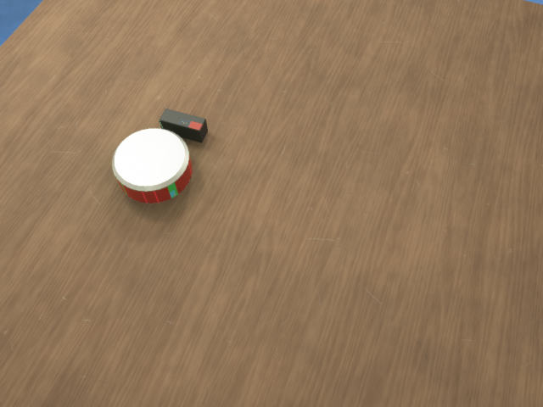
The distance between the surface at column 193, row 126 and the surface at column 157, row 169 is 75 millimeters.
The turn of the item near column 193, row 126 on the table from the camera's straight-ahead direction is 72 deg.
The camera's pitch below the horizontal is 60 deg.
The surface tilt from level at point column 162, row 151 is 0 deg.
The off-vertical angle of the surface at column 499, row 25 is 90 deg.
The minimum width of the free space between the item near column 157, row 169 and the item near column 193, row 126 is 15 millimeters.
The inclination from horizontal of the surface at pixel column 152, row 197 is 90 deg.
